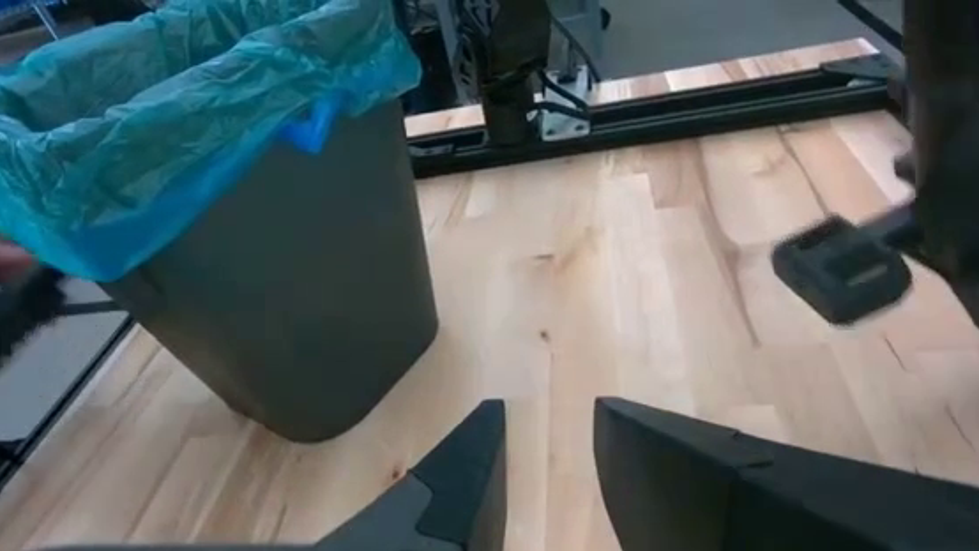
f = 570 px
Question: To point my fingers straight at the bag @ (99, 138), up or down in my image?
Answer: up

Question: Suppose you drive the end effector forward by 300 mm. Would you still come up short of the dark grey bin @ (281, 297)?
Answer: nope

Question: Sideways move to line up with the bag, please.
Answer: 159 mm to the left

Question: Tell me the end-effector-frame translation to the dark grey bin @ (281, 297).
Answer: 125 mm to the left / 39 mm down / 197 mm forward

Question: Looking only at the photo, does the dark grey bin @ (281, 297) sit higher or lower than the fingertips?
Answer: higher

